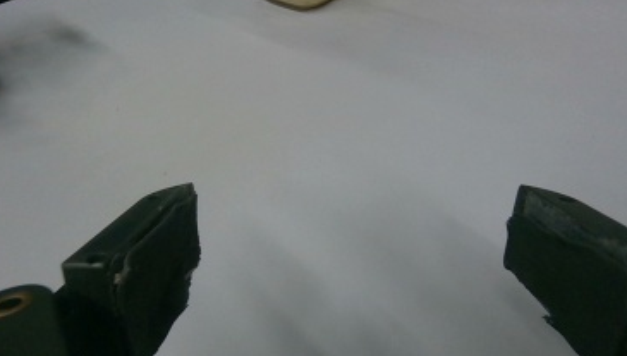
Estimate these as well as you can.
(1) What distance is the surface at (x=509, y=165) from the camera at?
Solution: The surface at (x=509, y=165) sits about 6.9 inches away.
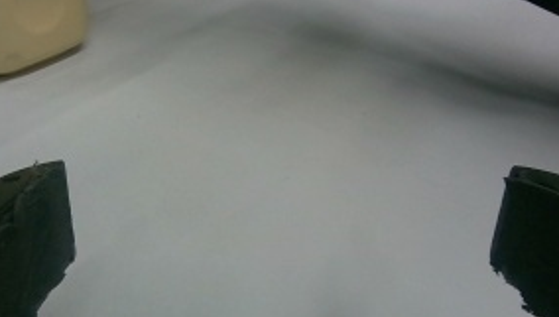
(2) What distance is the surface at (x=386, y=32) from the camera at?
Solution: The surface at (x=386, y=32) sits about 15.3 inches away.
